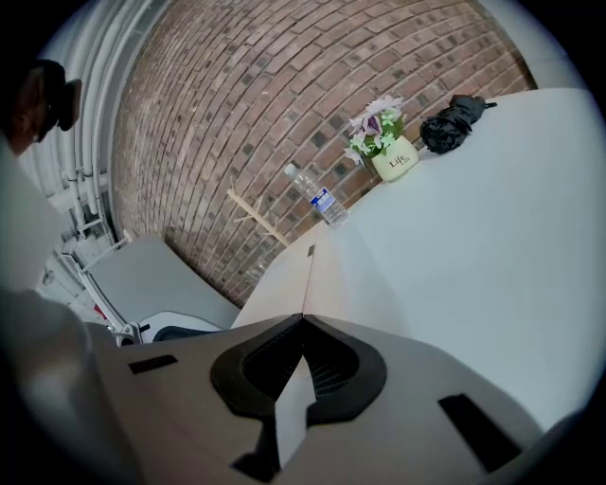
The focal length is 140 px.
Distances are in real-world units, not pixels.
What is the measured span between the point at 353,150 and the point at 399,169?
12.7cm

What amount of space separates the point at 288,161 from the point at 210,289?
85.8cm

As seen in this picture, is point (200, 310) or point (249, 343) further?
point (200, 310)

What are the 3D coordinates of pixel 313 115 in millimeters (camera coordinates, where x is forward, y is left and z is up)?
(350, -34, 400)

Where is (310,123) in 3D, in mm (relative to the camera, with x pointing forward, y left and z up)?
(366, -23, 378)

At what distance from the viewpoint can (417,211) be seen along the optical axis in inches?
7.58

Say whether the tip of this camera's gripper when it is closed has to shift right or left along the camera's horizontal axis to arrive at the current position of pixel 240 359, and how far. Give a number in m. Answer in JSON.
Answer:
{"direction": "left", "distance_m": 0.021}

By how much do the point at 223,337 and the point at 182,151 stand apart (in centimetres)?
81.2

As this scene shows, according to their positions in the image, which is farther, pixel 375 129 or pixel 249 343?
pixel 375 129

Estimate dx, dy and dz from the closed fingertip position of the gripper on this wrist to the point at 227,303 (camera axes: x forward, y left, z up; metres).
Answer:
(0.717, 0.480, -0.331)

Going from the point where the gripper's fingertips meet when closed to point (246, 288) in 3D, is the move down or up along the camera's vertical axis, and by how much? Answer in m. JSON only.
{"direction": "down", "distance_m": 0.222}

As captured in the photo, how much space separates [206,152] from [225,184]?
16.5cm

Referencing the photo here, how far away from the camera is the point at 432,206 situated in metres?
0.170

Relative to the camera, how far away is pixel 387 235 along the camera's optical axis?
0.223 meters

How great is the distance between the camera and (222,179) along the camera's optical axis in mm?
513

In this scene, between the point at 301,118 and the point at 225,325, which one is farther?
the point at 225,325

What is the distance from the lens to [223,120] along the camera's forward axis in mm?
391

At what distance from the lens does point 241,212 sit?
1.886 feet

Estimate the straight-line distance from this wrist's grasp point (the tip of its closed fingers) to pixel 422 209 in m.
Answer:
0.239

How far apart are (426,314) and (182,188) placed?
929 mm

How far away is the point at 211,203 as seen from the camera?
1.900 ft

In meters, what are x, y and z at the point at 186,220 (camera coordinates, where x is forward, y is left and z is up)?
(0.665, 0.657, 0.137)

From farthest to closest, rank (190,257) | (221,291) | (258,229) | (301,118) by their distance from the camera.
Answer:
1. (221,291)
2. (190,257)
3. (258,229)
4. (301,118)

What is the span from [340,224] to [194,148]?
26.90 inches

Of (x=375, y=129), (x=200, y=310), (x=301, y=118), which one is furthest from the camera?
(x=200, y=310)

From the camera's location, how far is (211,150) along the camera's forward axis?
0.456 meters

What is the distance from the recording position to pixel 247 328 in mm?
85
